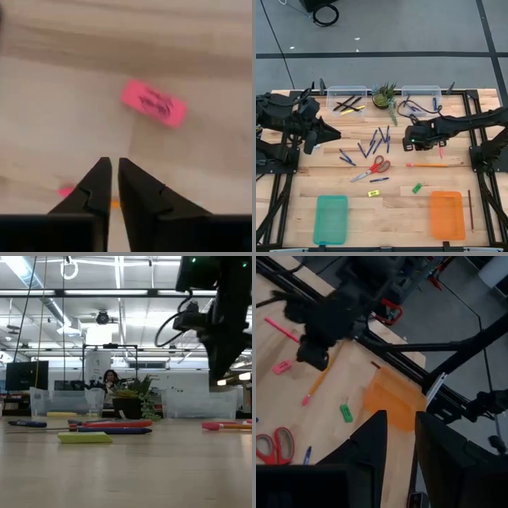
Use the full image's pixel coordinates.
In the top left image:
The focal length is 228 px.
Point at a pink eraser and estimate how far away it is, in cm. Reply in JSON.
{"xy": [154, 103], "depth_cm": 17.9}
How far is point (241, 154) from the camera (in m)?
0.174
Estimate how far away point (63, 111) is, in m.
0.193
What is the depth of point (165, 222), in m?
0.053
